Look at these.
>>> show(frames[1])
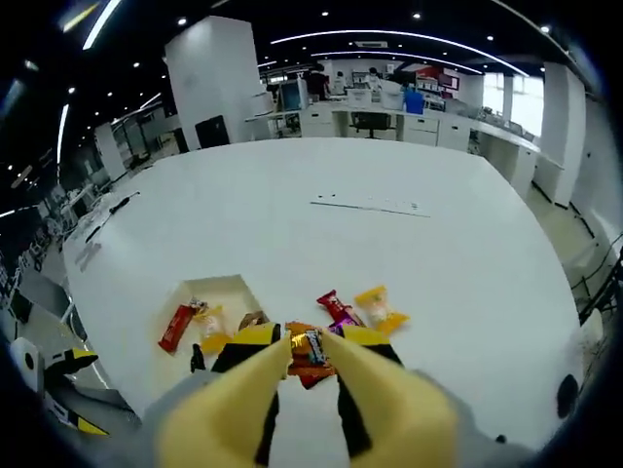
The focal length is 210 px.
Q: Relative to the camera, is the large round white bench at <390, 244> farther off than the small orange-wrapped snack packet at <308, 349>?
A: Yes.
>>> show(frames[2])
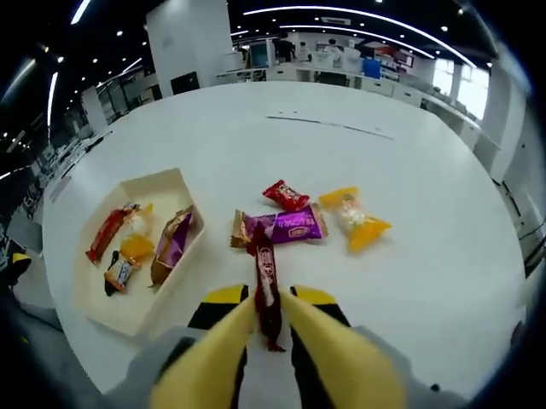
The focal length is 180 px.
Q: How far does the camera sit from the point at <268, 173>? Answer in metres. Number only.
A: 0.230
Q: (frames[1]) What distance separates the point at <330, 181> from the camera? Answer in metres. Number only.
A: 0.550
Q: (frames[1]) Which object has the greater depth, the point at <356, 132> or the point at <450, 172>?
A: point at <356, 132>
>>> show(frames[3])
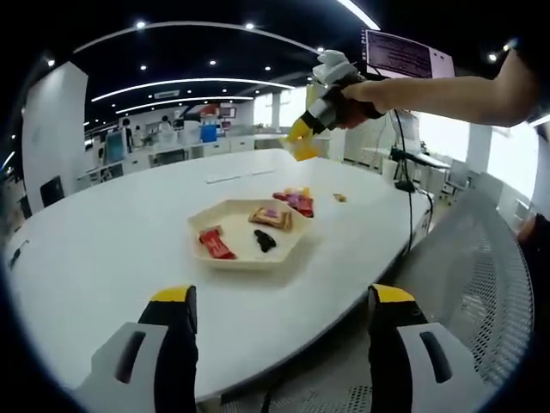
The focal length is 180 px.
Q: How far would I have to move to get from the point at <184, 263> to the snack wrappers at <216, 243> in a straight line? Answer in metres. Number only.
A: 0.062
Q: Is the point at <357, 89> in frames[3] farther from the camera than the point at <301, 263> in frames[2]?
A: Yes.
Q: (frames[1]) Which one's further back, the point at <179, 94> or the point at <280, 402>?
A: point at <179, 94>
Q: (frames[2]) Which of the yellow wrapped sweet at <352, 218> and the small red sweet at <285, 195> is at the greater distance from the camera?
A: small red sweet
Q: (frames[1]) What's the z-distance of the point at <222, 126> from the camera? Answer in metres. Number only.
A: 2.240
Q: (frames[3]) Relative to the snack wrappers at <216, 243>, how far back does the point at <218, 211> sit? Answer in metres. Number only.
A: 0.092
